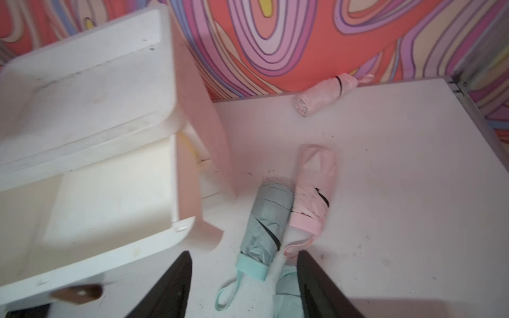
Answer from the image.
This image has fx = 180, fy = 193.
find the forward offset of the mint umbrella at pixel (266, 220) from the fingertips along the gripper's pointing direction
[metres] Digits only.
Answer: 0.177
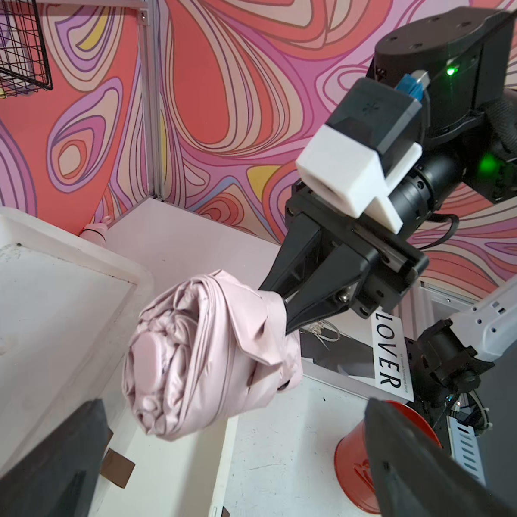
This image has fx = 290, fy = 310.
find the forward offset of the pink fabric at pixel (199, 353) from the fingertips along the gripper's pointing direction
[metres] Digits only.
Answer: 0.035
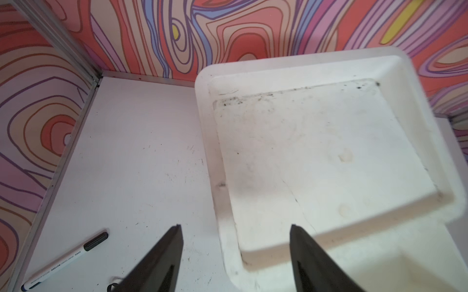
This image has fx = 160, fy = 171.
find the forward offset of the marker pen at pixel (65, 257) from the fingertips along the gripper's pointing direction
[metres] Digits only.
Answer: 0.127
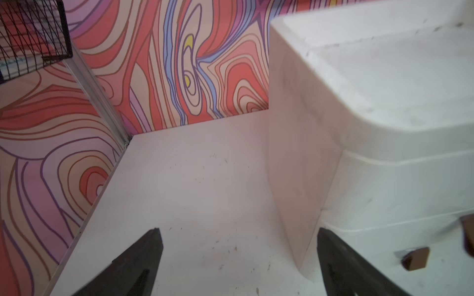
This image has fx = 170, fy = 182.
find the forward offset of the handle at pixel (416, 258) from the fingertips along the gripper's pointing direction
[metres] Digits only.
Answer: 0.060
